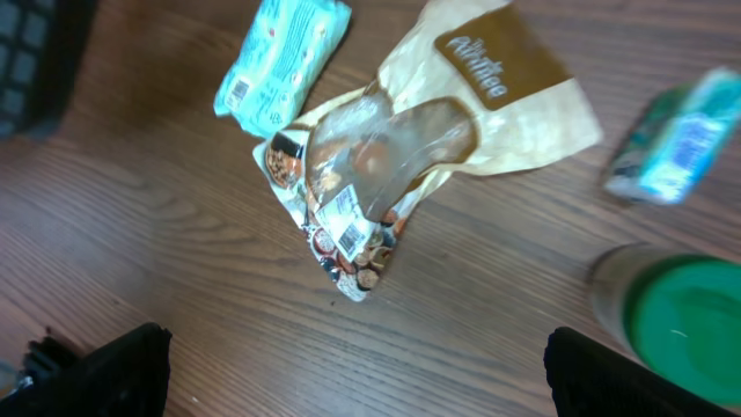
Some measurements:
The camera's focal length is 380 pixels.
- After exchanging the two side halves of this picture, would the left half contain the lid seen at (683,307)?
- yes
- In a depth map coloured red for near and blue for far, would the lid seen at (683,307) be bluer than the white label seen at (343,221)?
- no
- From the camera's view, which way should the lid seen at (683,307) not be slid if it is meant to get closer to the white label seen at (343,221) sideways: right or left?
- right
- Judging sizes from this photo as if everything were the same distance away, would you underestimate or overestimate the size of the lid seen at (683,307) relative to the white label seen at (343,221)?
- overestimate
